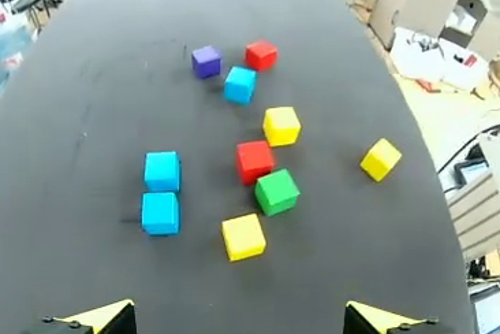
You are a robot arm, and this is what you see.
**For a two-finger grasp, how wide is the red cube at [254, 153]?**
3.5 cm

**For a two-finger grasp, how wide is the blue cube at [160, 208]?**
3.3 cm

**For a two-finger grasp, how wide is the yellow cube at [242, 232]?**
3.3 cm

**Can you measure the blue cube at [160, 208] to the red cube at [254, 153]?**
10.6 cm

